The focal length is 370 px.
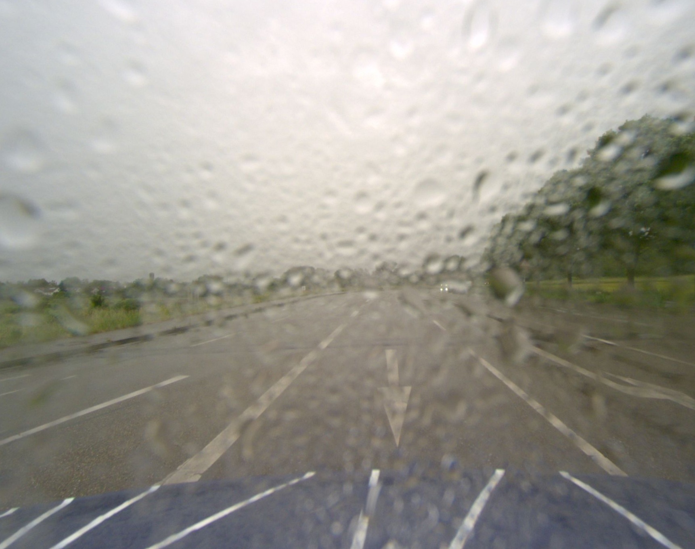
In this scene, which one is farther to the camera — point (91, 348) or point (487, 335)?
point (91, 348)

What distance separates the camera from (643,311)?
15692 millimetres

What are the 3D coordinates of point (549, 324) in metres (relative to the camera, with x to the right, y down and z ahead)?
(6.90, 1.72, 11.89)

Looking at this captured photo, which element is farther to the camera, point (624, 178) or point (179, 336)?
point (624, 178)

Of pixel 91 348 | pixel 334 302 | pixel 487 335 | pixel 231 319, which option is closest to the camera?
pixel 487 335

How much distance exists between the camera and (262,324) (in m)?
16.8

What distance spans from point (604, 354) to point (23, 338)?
16.6 m

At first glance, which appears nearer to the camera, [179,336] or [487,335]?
[487,335]

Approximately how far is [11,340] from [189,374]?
26.4 ft

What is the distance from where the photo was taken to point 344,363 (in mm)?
7630

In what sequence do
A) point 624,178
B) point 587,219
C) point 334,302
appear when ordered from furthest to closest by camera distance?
1. point 334,302
2. point 587,219
3. point 624,178

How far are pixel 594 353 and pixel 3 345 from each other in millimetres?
15912

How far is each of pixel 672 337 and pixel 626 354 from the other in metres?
3.46

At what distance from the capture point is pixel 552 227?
1261 inches

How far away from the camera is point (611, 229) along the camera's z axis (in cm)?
2350

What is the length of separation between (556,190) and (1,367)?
3815 centimetres

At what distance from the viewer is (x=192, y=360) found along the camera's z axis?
29.7ft

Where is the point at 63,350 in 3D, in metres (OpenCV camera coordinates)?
(-8.11, 2.24, 11.23)

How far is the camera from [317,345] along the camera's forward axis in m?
10.1

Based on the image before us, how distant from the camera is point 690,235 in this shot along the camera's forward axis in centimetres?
2099

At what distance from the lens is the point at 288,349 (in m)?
9.64

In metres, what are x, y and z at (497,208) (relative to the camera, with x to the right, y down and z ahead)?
(13.82, -6.04, 32.89)

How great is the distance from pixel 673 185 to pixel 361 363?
18.6 metres
